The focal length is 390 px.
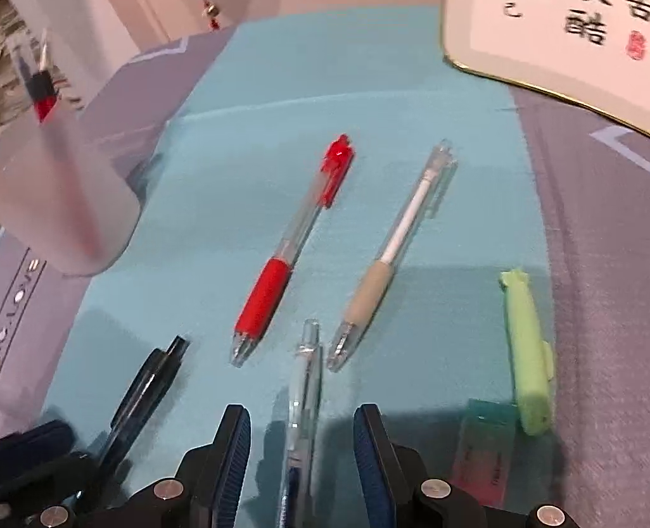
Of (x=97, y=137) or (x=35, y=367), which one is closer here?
(x=35, y=367)

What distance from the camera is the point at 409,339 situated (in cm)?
15.4

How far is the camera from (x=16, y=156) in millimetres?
138

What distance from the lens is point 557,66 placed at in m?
0.203

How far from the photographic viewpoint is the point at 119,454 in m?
0.146

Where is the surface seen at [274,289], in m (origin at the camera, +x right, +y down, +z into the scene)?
(-0.022, 0.011, 0.171)

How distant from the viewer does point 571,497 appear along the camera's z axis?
4.11 inches

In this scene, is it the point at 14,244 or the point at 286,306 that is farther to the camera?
the point at 14,244

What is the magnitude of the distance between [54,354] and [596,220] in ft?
1.016

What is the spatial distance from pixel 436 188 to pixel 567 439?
5.21 inches

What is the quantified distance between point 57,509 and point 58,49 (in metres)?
0.871

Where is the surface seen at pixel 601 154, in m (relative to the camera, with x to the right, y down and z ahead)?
(0.165, -0.071, 0.185)

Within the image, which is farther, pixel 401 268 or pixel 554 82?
pixel 554 82

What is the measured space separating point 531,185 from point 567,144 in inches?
1.93

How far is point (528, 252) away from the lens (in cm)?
16.3

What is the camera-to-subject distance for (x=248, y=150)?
23.9 cm

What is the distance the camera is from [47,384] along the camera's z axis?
177 mm
